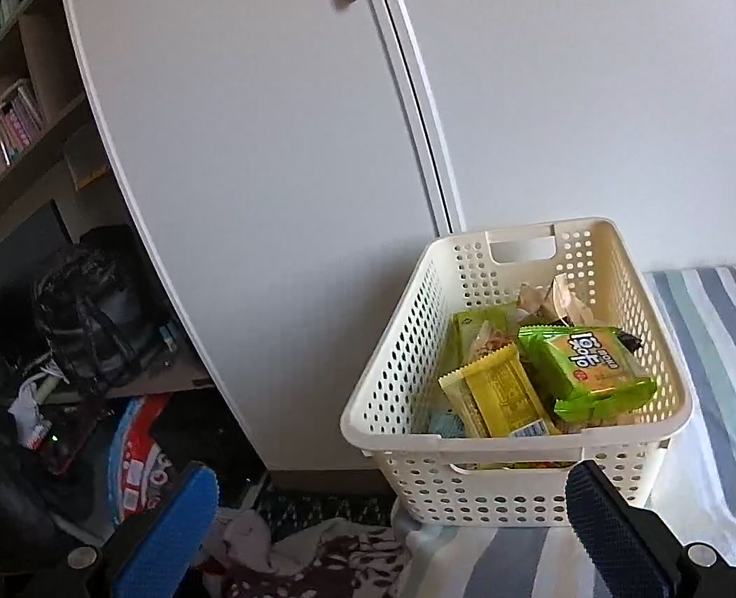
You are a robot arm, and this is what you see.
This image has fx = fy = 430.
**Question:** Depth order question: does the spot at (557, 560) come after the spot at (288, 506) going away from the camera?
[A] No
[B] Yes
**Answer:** [A] No

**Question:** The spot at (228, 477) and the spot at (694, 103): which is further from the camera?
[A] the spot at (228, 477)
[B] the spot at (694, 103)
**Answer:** [A] the spot at (228, 477)

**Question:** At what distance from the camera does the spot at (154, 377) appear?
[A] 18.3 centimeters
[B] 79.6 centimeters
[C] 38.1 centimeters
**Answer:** [B] 79.6 centimeters

